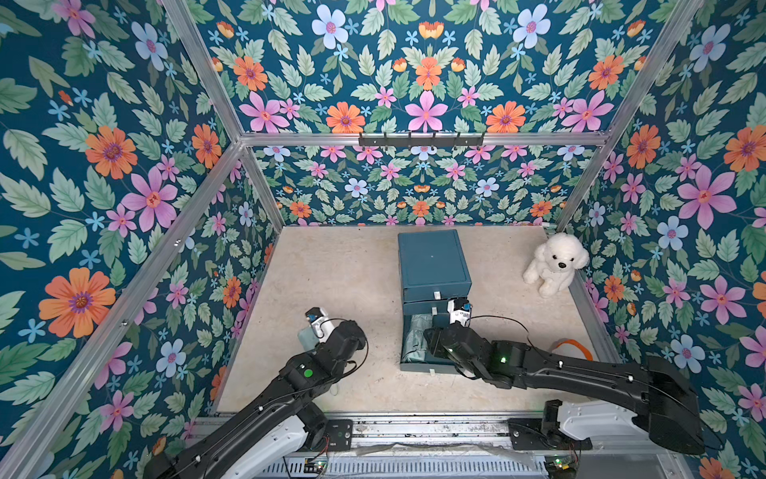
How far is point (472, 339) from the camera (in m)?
0.57
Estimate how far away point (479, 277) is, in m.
1.07
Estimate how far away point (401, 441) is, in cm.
74.9
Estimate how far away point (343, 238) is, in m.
1.19
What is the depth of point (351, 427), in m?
0.76
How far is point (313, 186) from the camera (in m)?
1.11
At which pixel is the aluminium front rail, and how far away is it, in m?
(490, 446), 0.738 m
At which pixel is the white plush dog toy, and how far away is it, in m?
(556, 261), 0.906 m
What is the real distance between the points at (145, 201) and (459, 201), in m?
0.95
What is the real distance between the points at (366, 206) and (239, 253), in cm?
48.6
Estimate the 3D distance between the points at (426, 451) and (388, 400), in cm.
15.5
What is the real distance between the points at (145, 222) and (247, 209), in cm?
40.7
